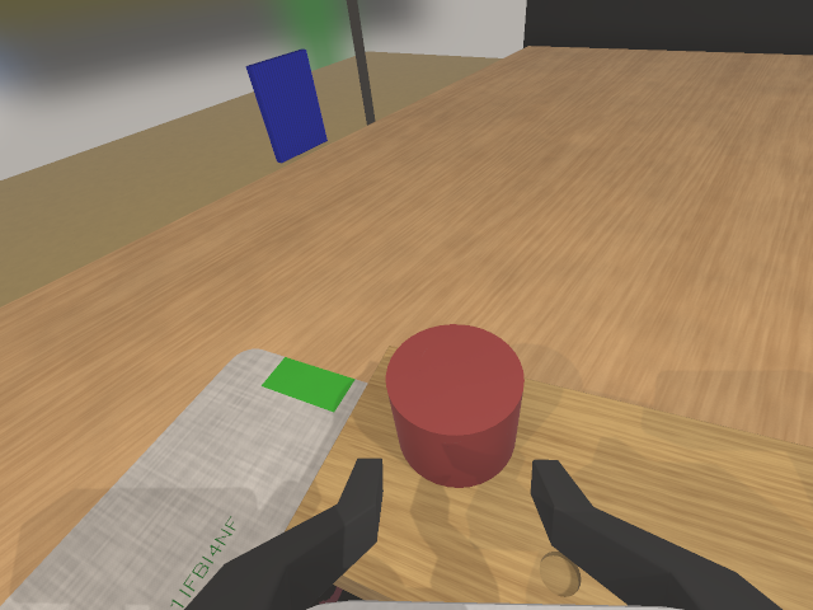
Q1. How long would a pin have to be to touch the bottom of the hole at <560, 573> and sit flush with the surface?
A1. 0.5 centimeters

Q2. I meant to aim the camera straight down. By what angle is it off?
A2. 48 deg

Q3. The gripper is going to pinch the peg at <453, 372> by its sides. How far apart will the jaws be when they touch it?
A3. 5.3 centimeters

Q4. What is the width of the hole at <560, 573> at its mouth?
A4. 1.4 centimeters

